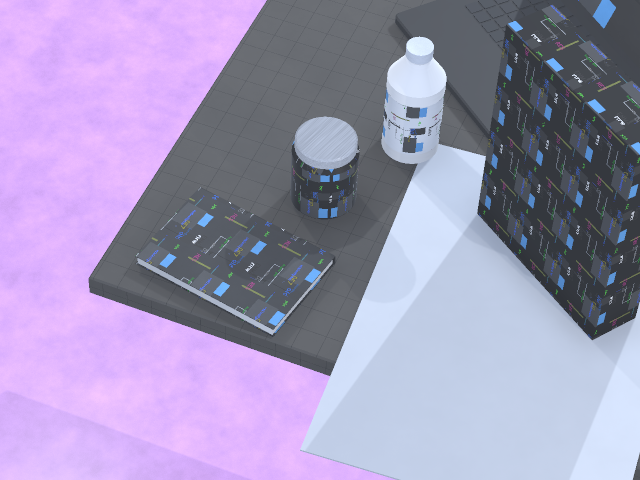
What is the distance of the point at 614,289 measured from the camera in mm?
1836

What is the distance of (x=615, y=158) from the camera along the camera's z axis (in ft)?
5.606

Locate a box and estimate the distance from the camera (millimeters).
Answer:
(567, 169), 1793 millimeters

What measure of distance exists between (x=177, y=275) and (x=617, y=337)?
1.540 ft

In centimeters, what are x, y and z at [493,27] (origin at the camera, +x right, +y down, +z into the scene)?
(21.0, -25.7, 218.0)

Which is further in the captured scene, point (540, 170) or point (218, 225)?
point (218, 225)

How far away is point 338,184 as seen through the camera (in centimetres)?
194.2

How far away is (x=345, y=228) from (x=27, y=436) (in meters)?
0.827

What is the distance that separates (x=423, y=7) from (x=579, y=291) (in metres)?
0.494

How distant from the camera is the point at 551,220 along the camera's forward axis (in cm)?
186.2

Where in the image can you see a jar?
(324,168)

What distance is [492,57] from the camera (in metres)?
2.147

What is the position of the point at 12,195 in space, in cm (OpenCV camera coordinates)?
(-49.7, -7.2, 291.0)

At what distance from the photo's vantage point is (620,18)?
2151 millimetres

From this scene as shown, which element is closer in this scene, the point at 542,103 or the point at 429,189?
the point at 542,103

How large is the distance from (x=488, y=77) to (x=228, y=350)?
77.4 centimetres

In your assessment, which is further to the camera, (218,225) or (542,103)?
(218,225)

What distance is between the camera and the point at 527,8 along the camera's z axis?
2204 millimetres

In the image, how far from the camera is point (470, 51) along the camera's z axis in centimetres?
215.2
